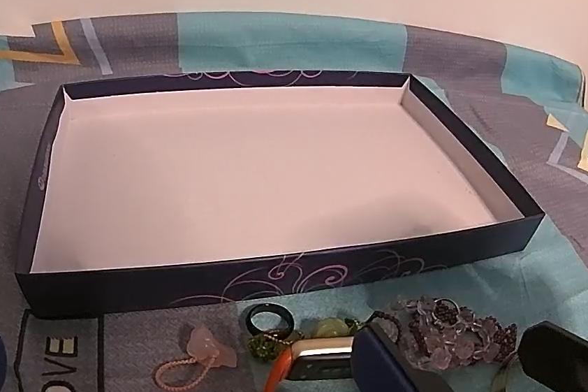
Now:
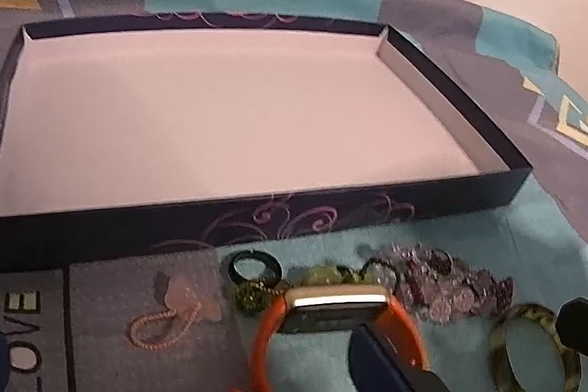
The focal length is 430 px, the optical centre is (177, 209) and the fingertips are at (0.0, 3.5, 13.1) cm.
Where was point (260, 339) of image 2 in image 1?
[269, 384]
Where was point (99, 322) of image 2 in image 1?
[128, 366]
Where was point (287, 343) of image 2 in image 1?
[294, 388]
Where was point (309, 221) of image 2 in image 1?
[322, 277]
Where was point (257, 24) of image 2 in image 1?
[283, 81]
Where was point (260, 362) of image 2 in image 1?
out of view
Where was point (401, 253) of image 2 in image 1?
[407, 305]
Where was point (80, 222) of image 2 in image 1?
[114, 279]
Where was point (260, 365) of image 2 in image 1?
out of view
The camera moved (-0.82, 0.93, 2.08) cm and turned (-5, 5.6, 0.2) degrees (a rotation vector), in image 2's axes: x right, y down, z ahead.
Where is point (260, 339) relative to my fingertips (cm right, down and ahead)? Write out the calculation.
Match in image 1: (269, 384)
Lens distortion: too large to triangulate
Estimated depth ~ 14.0 cm
Right of the camera ~ 2.8 cm
Down from the camera ~ 4.5 cm
Offset = (right, down, depth) - fingertips = (2.8, 4.5, 14.0) - (0.0, 3.5, 13.1) = (2.8, 1.0, 0.9) cm
Between the fingers? maybe
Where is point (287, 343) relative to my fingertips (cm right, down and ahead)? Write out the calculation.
Match in image 1: (294, 388)
Lens distortion: too large to triangulate
Estimated depth ~ 15.3 cm
Right of the camera ~ 4.2 cm
Down from the camera ~ 5.1 cm
Offset = (right, down, depth) - fingertips = (4.2, 5.1, 15.3) - (0.0, 3.5, 13.1) = (4.2, 1.6, 2.2) cm
Between the fingers? no
